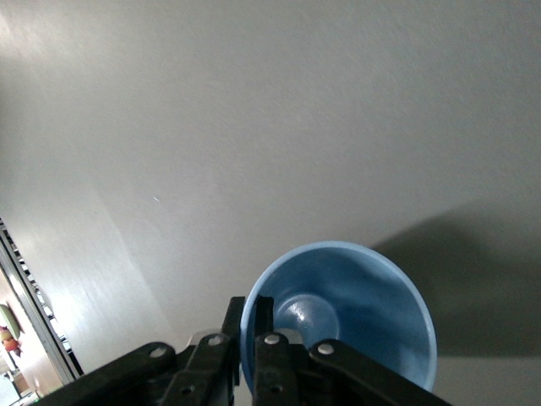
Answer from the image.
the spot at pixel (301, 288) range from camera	20.0 cm
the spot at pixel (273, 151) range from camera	22.8 cm
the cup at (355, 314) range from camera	18.5 cm
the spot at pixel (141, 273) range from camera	44.5 cm
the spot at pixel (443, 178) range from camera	16.3 cm
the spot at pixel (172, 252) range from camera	36.8 cm
